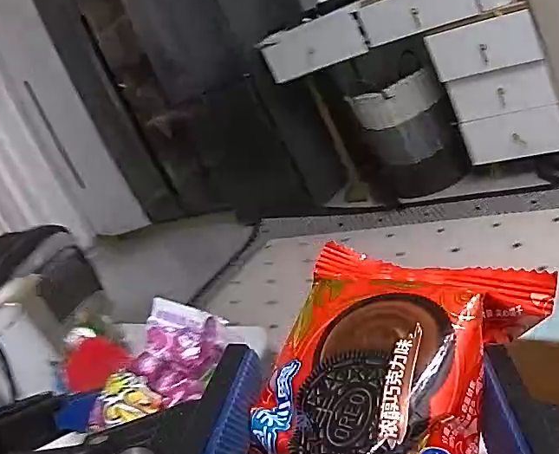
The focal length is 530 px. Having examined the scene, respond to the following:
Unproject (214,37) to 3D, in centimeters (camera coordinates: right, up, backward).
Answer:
(-30.5, 83.0, -223.7)

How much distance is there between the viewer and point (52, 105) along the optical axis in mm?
3347

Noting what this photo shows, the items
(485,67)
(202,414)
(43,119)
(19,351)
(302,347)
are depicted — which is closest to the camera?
(202,414)

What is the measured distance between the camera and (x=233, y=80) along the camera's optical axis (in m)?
2.319

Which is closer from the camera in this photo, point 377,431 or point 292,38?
point 377,431

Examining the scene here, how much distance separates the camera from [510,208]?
1.695m

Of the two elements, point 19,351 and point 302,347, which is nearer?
point 302,347

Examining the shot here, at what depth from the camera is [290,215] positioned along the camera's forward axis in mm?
2607

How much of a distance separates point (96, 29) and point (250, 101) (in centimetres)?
116.4

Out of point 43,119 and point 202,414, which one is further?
point 43,119

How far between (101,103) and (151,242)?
0.922 metres

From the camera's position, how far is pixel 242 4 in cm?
219.9

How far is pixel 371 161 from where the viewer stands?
2297 millimetres

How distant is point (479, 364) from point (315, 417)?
36mm

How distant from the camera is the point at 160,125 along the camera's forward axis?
2.860 metres

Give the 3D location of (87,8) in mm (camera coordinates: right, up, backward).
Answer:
(-1126, 1219, -2701)

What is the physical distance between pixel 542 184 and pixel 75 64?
269.9 cm

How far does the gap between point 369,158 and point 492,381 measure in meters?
2.278

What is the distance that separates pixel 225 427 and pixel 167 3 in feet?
8.219

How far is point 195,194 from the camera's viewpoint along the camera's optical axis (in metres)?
3.019

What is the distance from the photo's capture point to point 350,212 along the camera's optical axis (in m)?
2.295

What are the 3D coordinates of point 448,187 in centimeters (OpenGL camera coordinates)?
(67.8, 16.0, -206.0)

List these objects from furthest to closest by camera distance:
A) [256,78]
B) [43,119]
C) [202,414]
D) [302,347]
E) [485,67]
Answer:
[43,119], [256,78], [485,67], [302,347], [202,414]
